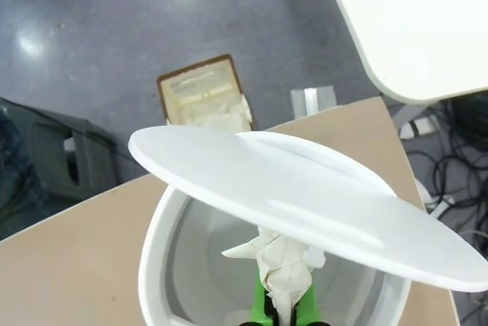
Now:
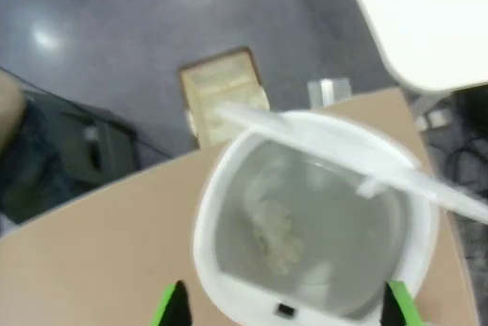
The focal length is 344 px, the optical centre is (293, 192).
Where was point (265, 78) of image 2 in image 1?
[247, 87]
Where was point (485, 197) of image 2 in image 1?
[474, 205]
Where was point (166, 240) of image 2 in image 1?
[130, 266]
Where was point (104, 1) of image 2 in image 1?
[86, 8]
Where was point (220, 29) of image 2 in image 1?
[202, 37]
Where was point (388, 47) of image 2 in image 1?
[368, 54]
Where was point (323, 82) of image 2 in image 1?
[307, 91]
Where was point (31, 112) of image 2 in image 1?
[2, 126]
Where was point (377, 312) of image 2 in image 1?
out of view
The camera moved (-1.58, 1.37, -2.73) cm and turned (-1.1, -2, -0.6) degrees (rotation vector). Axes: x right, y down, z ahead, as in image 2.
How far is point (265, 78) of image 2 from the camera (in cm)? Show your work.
In image 1: (247, 87)
Lens distortion: small
With the camera's turn undone = (247, 87) rotated by (1.1, 2, 0.6) degrees = (260, 80)
Shift in x = 260 - 265 = -5 px, too small to triangulate
Depth: about 124.2 cm
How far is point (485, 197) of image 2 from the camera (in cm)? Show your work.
In image 1: (474, 205)
Lens distortion: too large to triangulate
Depth: about 118.9 cm
